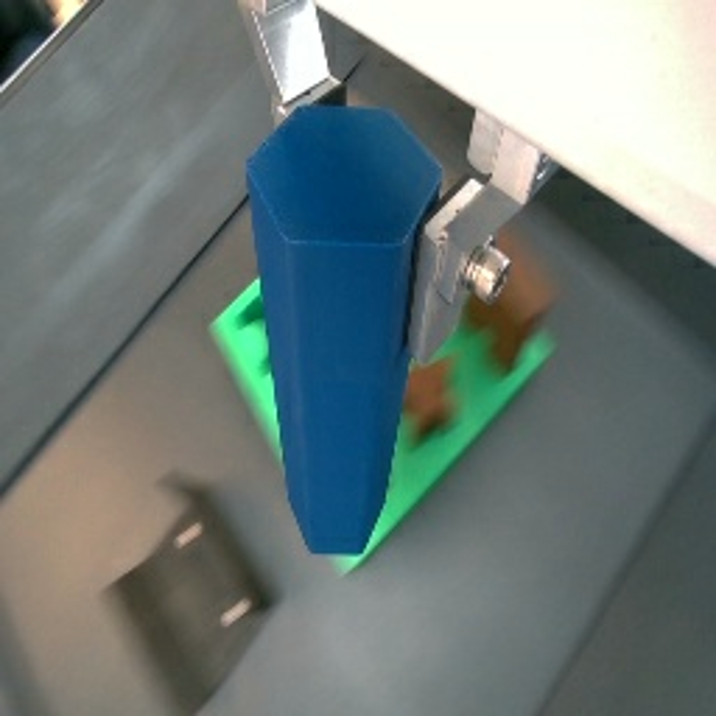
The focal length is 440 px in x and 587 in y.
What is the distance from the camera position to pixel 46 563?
0.459 m

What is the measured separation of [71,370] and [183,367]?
126 mm

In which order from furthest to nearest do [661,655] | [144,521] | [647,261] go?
[144,521], [647,261], [661,655]

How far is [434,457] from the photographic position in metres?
0.381

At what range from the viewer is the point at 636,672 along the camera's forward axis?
0.332 m

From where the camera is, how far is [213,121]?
50.7 centimetres

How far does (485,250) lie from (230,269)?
453 millimetres

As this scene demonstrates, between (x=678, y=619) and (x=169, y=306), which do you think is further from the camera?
(x=169, y=306)

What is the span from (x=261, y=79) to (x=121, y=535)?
1.372 feet

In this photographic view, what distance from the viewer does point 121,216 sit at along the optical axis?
0.485 meters

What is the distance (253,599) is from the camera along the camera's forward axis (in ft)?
1.185

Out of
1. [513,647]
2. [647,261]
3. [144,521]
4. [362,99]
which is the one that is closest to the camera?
[513,647]

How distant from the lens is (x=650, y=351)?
0.426 meters

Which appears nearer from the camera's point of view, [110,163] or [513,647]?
[513,647]

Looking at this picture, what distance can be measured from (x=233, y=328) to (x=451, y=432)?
0.226 metres

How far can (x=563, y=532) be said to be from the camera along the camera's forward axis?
0.397 meters

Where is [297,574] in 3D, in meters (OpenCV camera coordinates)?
(-0.050, 0.157, 0.421)

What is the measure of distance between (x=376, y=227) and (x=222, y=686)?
1.366 feet

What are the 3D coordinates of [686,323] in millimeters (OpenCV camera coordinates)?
(323, -25, 415)

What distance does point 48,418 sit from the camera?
19.22 inches

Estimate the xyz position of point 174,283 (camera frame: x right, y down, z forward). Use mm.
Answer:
(-210, -67, 522)

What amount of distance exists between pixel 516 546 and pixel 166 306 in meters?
0.427

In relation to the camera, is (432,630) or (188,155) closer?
(432,630)
